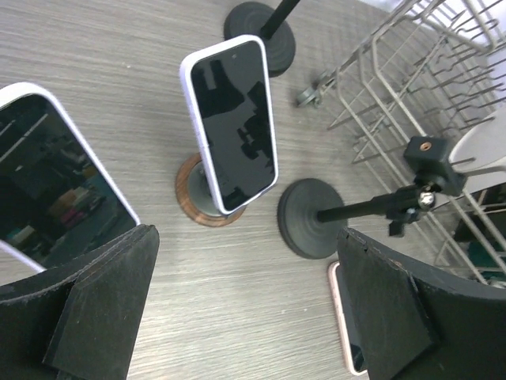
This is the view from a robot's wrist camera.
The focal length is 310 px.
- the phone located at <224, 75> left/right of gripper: left
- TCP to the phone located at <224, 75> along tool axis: 5.3in
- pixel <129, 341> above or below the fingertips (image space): below
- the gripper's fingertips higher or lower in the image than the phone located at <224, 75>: lower
